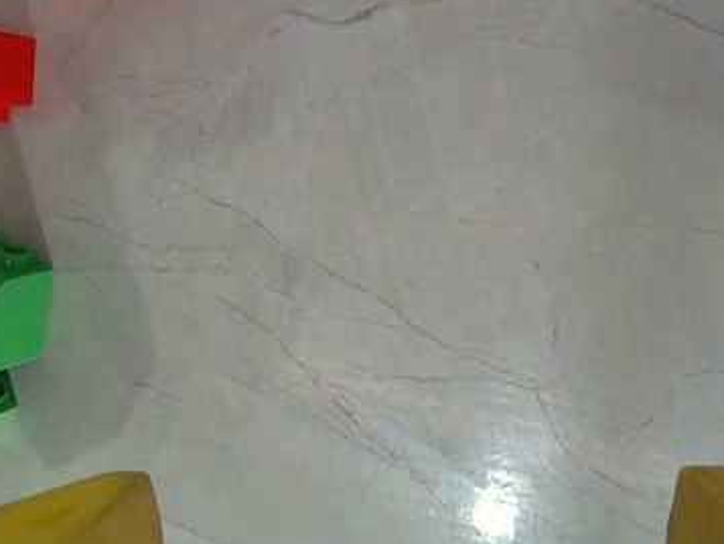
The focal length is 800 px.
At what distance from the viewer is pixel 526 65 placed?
15.7 cm

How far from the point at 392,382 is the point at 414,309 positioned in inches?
0.75

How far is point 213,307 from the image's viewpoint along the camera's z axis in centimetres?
20.9

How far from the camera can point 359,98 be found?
0.177 m

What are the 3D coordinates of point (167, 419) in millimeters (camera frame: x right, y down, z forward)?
(-53, 40, 225)

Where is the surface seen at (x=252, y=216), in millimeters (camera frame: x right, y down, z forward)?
(-27, -14, 198)

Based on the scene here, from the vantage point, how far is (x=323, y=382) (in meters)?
0.197

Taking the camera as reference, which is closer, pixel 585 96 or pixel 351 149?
pixel 585 96

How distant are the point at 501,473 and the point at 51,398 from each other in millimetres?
142

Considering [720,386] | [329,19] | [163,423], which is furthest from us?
[163,423]

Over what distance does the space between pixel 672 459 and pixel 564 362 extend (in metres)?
0.028

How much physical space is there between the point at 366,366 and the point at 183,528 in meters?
0.081

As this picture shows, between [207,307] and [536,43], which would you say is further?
[207,307]

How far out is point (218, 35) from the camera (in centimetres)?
19.2

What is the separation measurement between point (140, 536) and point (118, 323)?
0.469 feet

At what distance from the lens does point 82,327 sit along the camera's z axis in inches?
9.24

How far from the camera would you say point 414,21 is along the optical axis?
0.547 ft

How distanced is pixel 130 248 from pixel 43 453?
79 mm

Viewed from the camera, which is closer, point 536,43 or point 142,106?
point 536,43

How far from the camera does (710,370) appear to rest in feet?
0.497

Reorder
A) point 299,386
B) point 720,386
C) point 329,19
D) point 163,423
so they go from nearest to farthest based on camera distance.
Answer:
point 720,386 → point 329,19 → point 299,386 → point 163,423

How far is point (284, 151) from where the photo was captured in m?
0.189

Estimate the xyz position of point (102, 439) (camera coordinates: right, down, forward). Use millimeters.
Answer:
(-75, 48, 240)
